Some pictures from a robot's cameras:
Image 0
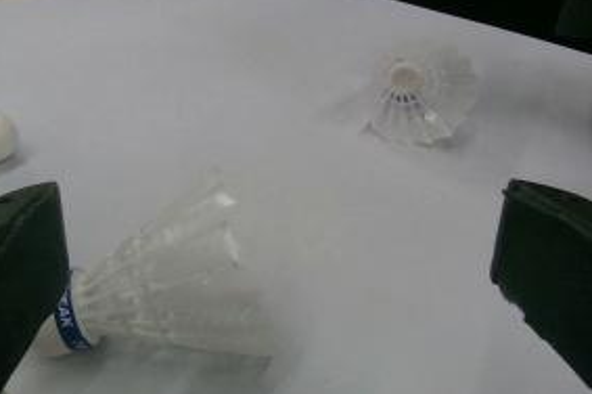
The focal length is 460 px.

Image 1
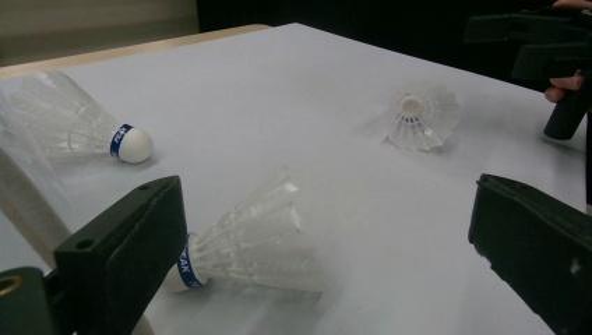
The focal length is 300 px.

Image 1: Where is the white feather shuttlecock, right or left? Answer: right
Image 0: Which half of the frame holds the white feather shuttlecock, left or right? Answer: right
